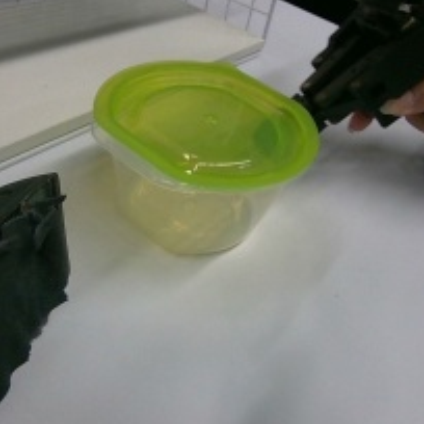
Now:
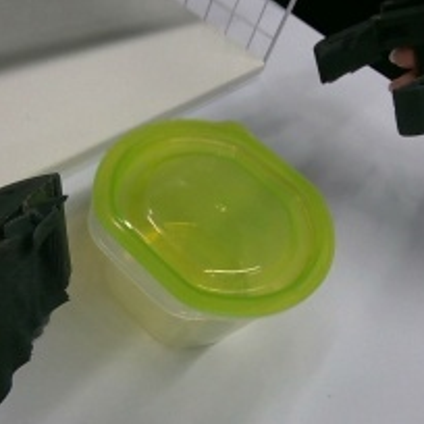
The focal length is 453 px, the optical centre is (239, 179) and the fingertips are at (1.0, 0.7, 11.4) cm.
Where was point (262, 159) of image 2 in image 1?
[250, 85]
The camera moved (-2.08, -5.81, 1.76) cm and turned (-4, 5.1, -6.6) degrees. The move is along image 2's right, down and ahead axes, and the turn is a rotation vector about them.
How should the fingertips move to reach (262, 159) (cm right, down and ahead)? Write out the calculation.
In image 1: (250, 85)
Lens distortion: small
Corrected for the turn = (250, 85) rotated by (4, -5.1, 6.6) degrees = (222, 51)
Parallax in y = 51 - 159 = -108 px
Pixels from centre = 51 - 179 = -128 px
Depth = (focal length · move down - pixels from centre · move ahead) / parallax = (453 · (-5.81) - (-128) · 1.76) / (-108) = (-2631.93 - (-225.28)) / (-108) = -2406.65 / (-108) = 22.3 cm
Right of the camera = (x - centre x) · depth / focal length = (262 - 239) · 22.3 / 453 = 1.1 cm
Down from the camera = (y - centre y) · depth / focal length = (159 - 179) · 22.3 / 453 = -1.0 cm
From the fingertips = (right, down, depth) - fingertips = (1.1, -1.0, 22.3) - (1.0, 0.7, 11.4) = (0.1, -1.7, 10.9) cm
Between the fingers? no
